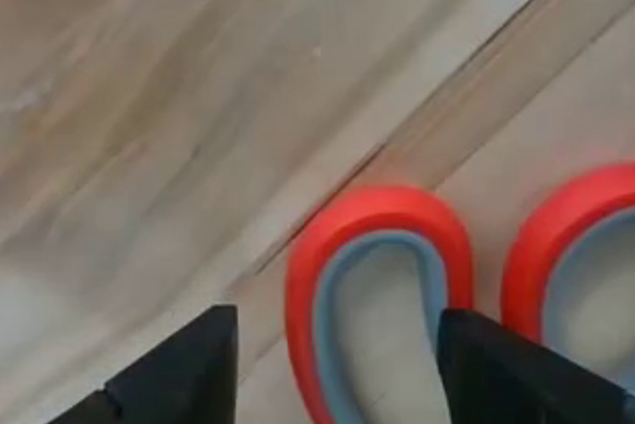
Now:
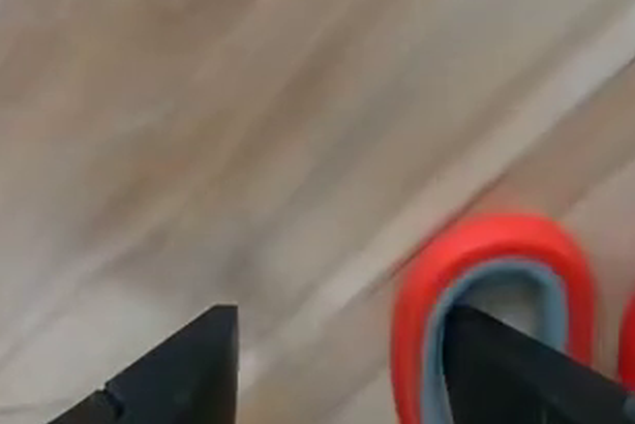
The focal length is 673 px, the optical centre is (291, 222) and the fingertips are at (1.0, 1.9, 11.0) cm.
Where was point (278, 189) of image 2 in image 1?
[162, 166]
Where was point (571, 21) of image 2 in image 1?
[432, 0]
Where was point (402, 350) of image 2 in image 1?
[295, 322]
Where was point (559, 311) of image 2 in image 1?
[439, 278]
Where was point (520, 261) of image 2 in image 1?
[399, 232]
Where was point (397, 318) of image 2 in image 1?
[288, 290]
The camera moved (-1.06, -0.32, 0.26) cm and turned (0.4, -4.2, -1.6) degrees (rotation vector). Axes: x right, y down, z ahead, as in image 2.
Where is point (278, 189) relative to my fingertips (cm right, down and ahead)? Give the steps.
Match in image 1: (162, 166)
Lens distortion: small
With the camera's turn undone = (162, 166) rotated by (-0.4, 4.2, 1.6) degrees = (214, 168)
Shift in x = 214 - 278 = -64 px
Pixels from centre = 214 - 291 = -77 px
Depth = (focal length * move right - pixels from centre * move ahead) / shift = (673 * (-1.06) - (-77) * 0.26) / (-64) = (-713.38 - (-20.02)) / (-64) = -693.36 / (-64) = 10.8 cm
Right of the camera = (x - centre x) * depth / focal length = (278 - 291) * 10.8 / 673 = -0.2 cm
Down from the camera = (y - centre y) * depth / focal length = (189 - 222) * 10.8 / 673 = -0.5 cm
From the fingertips = (right, down, depth) - fingertips = (-0.2, -0.5, 10.8) - (1.0, 1.9, 11.0) = (-1.2, -2.4, -0.2) cm
If I closed now, would that point be between the fingertips? no
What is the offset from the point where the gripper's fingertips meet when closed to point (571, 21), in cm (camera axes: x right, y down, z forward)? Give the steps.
Match in image 1: (432, 0)
Lens distortion: small
With the camera's turn undone = (432, 0) rotated by (-0.4, 4.2, 1.6) degrees = (490, 6)
Shift in x = 490 - 571 = -81 px
Pixels from centre = 490 - 291 = 199 px
Depth = (focal length * move right - pixels from centre * move ahead) / shift = (673 * (-1.06) - 199 * 0.26) / (-81) = (-713.38 - 51.74) / (-81) = -765.12 / (-81) = 9.4 cm
Right of the camera = (x - centre x) * depth / focal length = (571 - 291) * 9.4 / 673 = 3.9 cm
Down from the camera = (y - centre y) * depth / focal length = (21 - 222) * 9.4 / 673 = -2.8 cm
From the fingertips = (right, down, depth) - fingertips = (3.9, -2.8, 9.4) - (1.0, 1.9, 11.0) = (2.9, -4.7, -1.6) cm
If I closed now, would that point be between the fingertips? no
